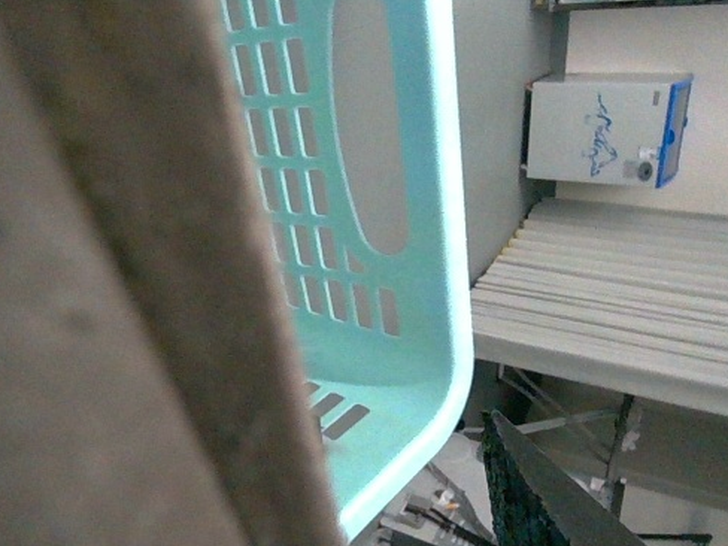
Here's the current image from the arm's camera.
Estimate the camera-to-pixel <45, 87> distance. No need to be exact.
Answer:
roughly 8cm
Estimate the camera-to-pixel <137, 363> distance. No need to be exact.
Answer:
roughly 9cm
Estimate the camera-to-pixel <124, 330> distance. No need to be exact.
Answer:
roughly 9cm
